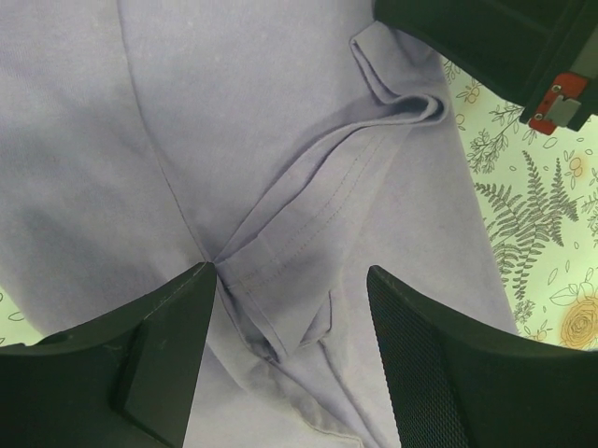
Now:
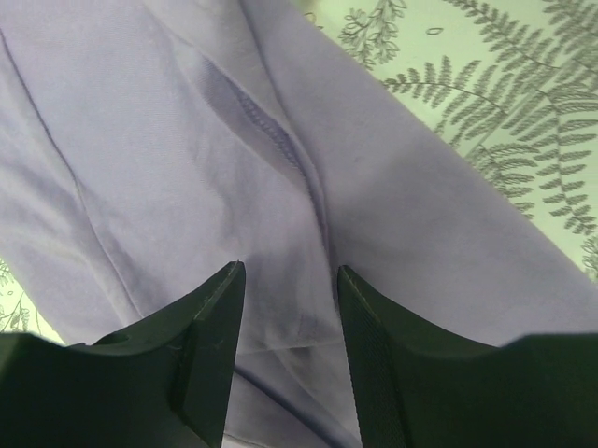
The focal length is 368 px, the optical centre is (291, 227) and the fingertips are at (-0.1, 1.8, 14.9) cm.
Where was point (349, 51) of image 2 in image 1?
[471, 155]
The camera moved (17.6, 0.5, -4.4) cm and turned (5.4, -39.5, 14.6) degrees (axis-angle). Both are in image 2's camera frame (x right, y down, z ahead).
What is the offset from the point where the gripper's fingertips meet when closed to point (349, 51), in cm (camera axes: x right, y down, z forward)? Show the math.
Match in image 1: (471, 155)
Lens distortion: small
Corrected for the turn = (471, 155) rotated by (-5.4, 39.5, -14.6) degrees = (999, -5)
Parallax in x = 999 - 349 = 650 px
Pixels from centre = 999 - 291 = 708 px
Depth = (focal length * move right - pixels from centre * move ahead) / parallax = (368 * 17.6 - 708 * (-4.4)) / 650 = (6476.8 - (-3115.2)) / 650 = 9592 / 650 = 14.8 cm
Right of the camera = (x - centre x) * depth / focal length = (349 - 291) * 14.8 / 368 = 2.3 cm
Down from the camera = (y - centre y) * depth / focal length = (51 - 227) * 14.8 / 368 = -7.1 cm
From the fingertips = (right, down, depth) - fingertips = (2.3, -7.1, 14.8) - (-0.1, 1.8, 14.9) = (2.4, -8.9, -0.1) cm
Would closing now pinch that exact spot? no
